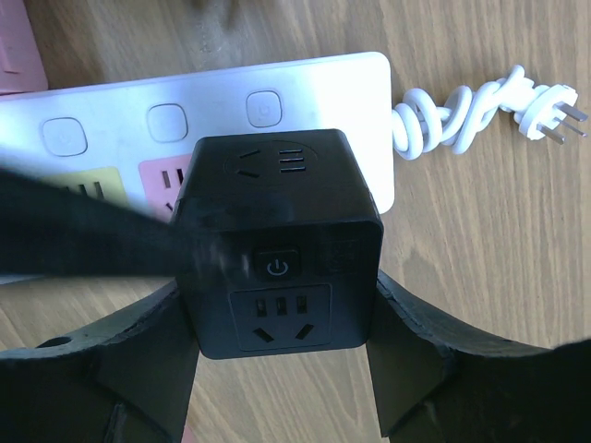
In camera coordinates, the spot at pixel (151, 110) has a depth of 6 in.
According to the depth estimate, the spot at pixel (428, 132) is 7 in from the camera.
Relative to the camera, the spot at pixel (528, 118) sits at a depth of 8 in.
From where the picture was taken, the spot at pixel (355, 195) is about 4 in away.
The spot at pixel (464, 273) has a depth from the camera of 10 in.
